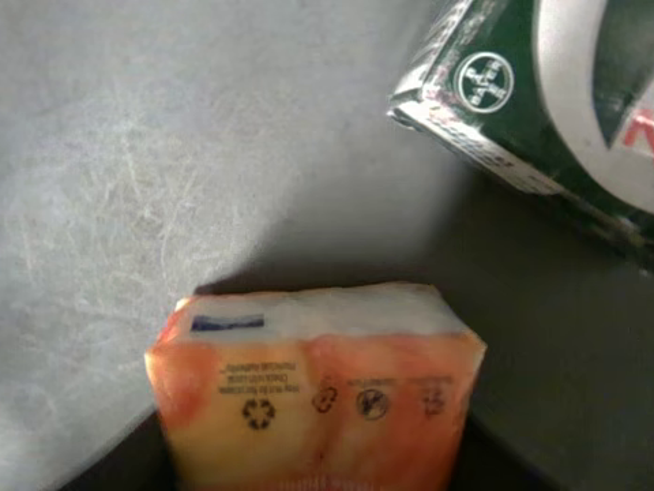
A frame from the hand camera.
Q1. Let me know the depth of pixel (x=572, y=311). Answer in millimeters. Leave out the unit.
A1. 95

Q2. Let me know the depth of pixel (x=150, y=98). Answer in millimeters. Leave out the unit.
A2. 78

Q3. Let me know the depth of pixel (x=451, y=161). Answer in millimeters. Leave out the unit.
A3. 86

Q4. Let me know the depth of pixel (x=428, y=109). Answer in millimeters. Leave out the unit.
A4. 65

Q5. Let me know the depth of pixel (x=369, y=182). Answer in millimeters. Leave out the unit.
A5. 85

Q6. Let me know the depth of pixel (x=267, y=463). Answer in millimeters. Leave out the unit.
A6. 65

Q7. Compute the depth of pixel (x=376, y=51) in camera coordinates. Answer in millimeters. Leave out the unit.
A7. 80

